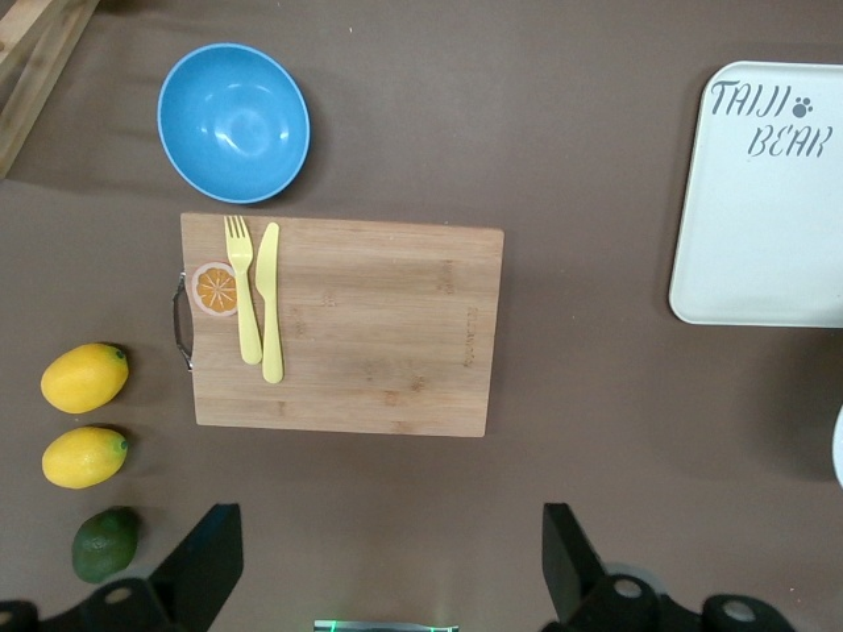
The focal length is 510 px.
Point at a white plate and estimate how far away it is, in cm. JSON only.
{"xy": [759, 253], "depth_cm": 54.7}
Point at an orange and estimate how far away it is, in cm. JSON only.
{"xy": [215, 292], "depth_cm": 53.0}
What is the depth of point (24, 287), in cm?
53.7
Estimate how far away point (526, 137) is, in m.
0.510
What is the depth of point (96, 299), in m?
0.543
